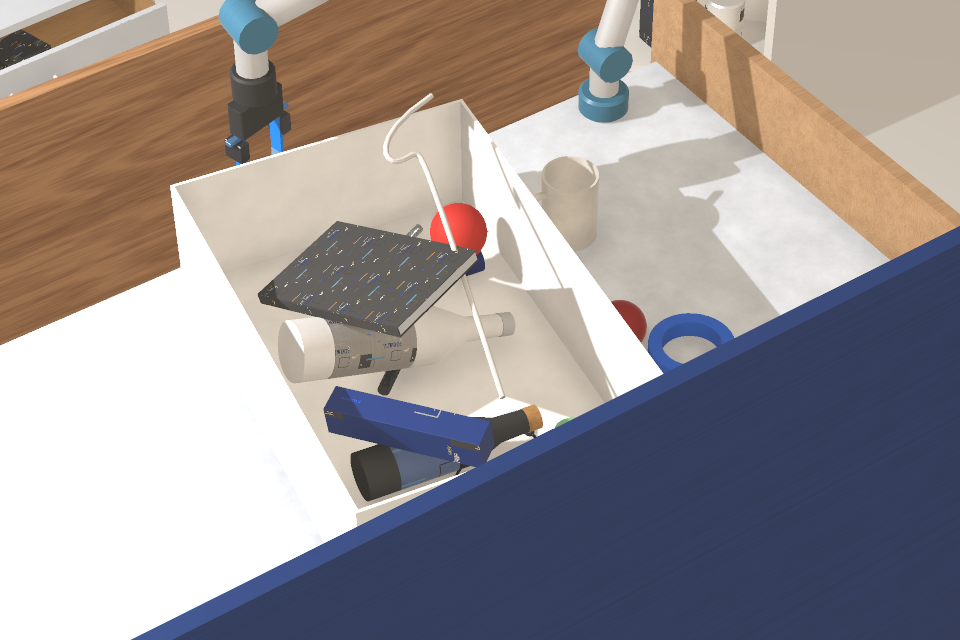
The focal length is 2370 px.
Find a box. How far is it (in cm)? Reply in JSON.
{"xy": [409, 427], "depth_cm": 273.0}
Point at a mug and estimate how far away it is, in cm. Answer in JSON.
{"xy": [571, 199], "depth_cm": 304.6}
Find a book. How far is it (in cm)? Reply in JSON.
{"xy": [368, 278], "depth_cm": 284.7}
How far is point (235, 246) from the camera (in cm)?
306.0
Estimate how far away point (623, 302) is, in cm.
294.4
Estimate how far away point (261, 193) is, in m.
3.020
